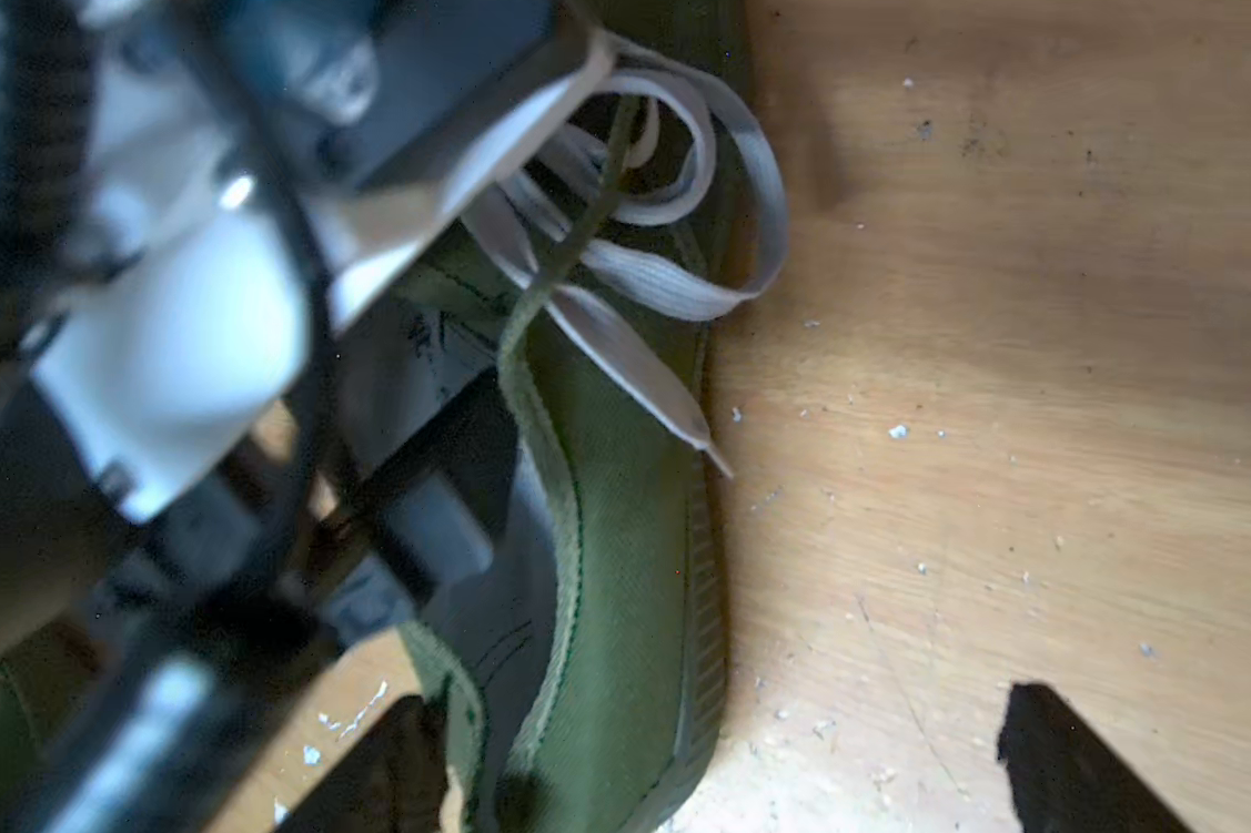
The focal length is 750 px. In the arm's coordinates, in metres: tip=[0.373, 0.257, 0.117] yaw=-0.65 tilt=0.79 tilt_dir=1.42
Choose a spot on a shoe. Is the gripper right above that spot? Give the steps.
Shoe: pixel (569, 656)
Where the gripper would land: (887, 604)
Gap right in the image: about -0.057 m
Gap up in the image: about -0.007 m
Image right, in the arm's axes = (cos(yaw), sin(yaw)) = (cos(-0.65), sin(-0.65)) = (0.796, -0.605)
Image up, in the arm's axes = (-sin(yaw), cos(yaw)) = (0.605, 0.796)
Move = gap right * image right + gap up * image up = -0.057 * (0.796, -0.605) + (-0.007) * (0.605, 0.796) = (-0.050, 0.029) m
Goal = tip + move = (0.373, 0.257) + (-0.050, 0.029) = (0.323, 0.286) m
Length of the move = sqrt((-0.050)^2 + 0.029^2) = 0.058 m
Lined up (within 0.02 m)? 0.058 >= 0.02, so no
